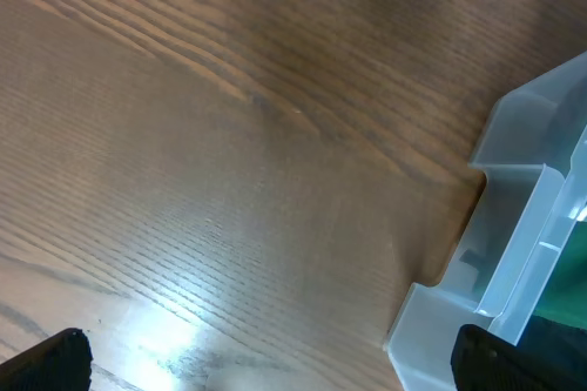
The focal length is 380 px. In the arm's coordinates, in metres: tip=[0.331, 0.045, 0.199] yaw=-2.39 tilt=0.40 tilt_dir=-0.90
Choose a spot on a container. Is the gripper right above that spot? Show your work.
Container: pixel (557, 121)
Going straight down, the gripper lands at: (252, 238)
Offset right in the image ≈ 0.193 m
Offset up in the image ≈ 0.084 m
Image right, in the arm's axes = (cos(yaw), sin(yaw)) = (cos(-2.39), sin(-2.39)) = (-0.731, -0.683)
Image up, in the arm's axes = (-sin(yaw), cos(yaw)) = (0.683, -0.731)
Move = offset right × image right + offset up × image up = 0.193 × (-0.731, -0.683) + 0.084 × (0.683, -0.731) = (-0.084, -0.193) m
Target = tip + move = (0.331, 0.045) + (-0.084, -0.193) = (0.247, -0.148) m
Length of the move = √((-0.084)² + (-0.193)²) = 0.210 m
Lined up (within 0.02 m)? 0.210 ≥ 0.02, so no
